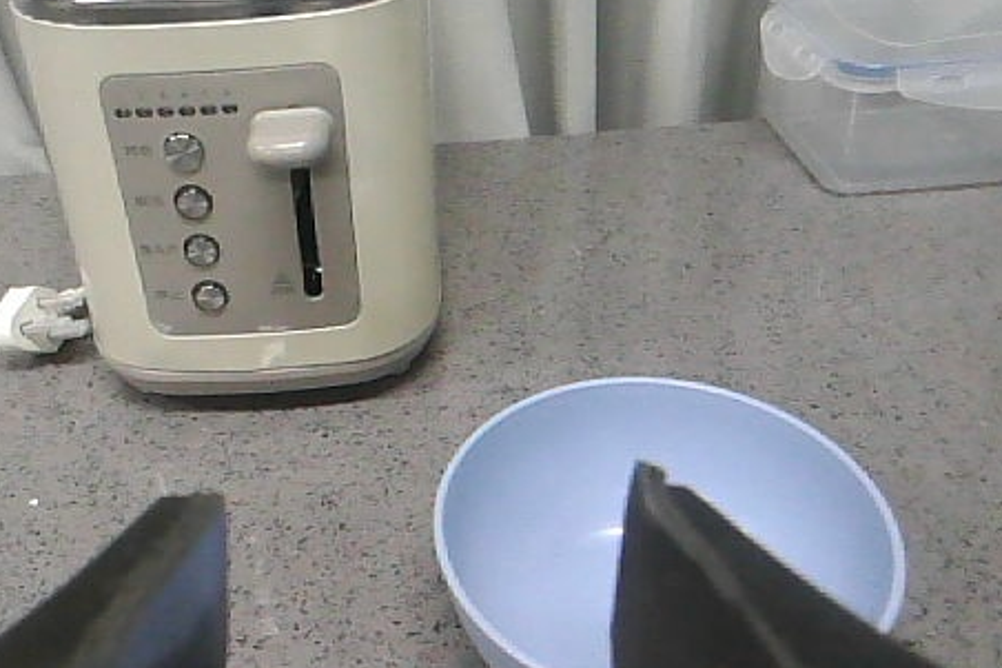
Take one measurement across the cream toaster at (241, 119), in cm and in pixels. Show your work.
Real size ~ 14.0 cm
Opposite edges: (42, 129), (427, 111)
Apparent size = sqrt((427 - 42)**2 + (129 - 111)**2) = 385 px
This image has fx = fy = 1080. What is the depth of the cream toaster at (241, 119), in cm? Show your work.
Depth = focal length * real size / apparent size = 1080 * 14.0 / 385 = 39.3 cm
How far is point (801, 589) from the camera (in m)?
0.091
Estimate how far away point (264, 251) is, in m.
0.411
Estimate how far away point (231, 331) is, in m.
0.432
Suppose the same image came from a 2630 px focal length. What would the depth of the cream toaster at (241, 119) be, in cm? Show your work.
Depth = focal length * real size / apparent size = 2630 * 14.0 / 385 = 95.6 cm
